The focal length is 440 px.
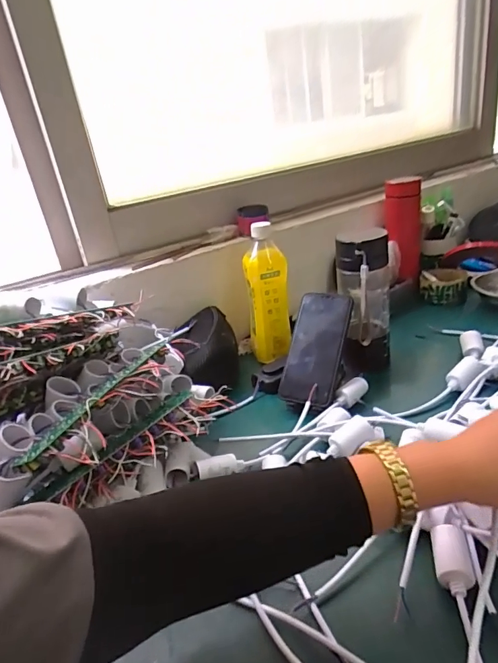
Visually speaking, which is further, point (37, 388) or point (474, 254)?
point (474, 254)

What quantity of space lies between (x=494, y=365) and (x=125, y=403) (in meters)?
0.462

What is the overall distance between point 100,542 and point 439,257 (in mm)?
832

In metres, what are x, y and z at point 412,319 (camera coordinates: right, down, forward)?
(0.312, -0.024, 0.842)

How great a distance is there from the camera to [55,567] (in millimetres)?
218

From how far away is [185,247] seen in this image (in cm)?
74.7

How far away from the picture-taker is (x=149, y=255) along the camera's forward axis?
0.729 m

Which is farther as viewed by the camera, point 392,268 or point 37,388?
point 392,268

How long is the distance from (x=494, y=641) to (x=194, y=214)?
0.655m

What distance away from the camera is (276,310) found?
0.695 meters

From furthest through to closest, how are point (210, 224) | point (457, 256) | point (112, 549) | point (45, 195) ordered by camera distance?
point (457, 256) > point (210, 224) > point (45, 195) > point (112, 549)

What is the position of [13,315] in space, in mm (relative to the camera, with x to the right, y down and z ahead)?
(-239, -16, 449)

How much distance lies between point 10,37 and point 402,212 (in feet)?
2.196

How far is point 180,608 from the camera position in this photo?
0.279 m

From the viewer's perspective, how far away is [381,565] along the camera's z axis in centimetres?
39.0

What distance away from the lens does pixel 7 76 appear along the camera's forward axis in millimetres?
601

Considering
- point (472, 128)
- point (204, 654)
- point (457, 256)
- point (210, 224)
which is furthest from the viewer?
point (472, 128)

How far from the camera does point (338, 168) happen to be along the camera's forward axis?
2.816ft

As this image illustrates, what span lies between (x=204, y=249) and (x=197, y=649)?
21.96 inches

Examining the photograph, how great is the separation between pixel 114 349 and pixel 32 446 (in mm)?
143

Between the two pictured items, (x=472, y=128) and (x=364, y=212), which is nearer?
(x=364, y=212)

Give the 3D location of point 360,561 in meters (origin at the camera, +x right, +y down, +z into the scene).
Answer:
(0.097, 0.202, 0.387)

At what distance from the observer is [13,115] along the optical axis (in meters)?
0.625
